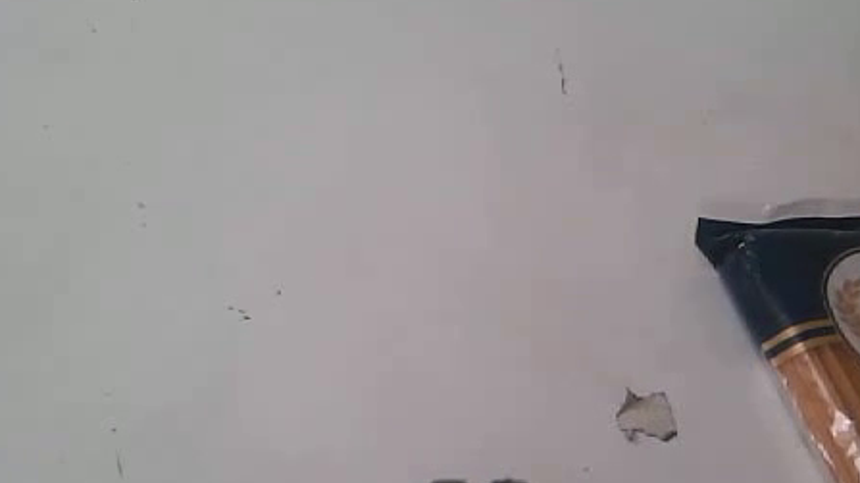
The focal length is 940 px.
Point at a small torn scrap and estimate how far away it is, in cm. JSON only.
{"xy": [647, 416], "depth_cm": 31.8}
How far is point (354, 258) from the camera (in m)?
0.35
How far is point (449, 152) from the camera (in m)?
0.41
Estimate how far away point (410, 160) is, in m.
0.40
